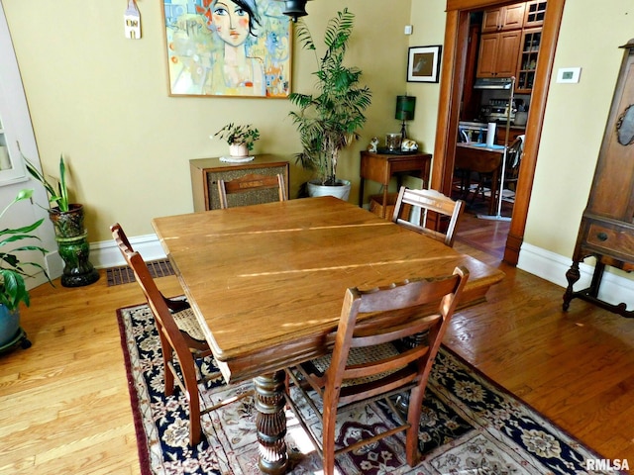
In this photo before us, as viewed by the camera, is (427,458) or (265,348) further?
(427,458)

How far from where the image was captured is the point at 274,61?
12.2 ft

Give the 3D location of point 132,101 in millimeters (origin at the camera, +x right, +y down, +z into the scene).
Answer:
(-1506, -1110, 3301)

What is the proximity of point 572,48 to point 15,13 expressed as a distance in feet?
12.9

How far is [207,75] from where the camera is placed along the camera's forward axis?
3469 millimetres

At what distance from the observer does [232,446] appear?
172cm

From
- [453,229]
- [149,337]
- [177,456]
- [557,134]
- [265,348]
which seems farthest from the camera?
[557,134]

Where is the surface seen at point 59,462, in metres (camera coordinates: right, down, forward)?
(-1.05, 0.92, 1.65)

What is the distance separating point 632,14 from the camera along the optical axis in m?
2.61

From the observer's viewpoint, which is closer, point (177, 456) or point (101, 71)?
point (177, 456)

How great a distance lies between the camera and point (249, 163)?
11.5 ft

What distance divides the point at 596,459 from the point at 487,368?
2.07ft

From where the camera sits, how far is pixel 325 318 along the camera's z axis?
1262mm

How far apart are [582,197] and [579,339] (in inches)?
44.5

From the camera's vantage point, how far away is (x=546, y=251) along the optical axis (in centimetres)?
333

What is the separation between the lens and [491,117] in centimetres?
653

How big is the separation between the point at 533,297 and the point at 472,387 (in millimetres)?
1291

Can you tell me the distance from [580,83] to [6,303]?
13.0 feet

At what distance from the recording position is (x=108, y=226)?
3.46 meters

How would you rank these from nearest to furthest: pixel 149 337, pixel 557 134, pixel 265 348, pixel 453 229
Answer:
pixel 265 348, pixel 453 229, pixel 149 337, pixel 557 134

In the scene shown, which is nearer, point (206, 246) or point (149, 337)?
point (206, 246)

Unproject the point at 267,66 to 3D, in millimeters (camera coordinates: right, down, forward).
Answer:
(-448, -1561, 3699)

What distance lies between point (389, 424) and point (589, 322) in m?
1.76
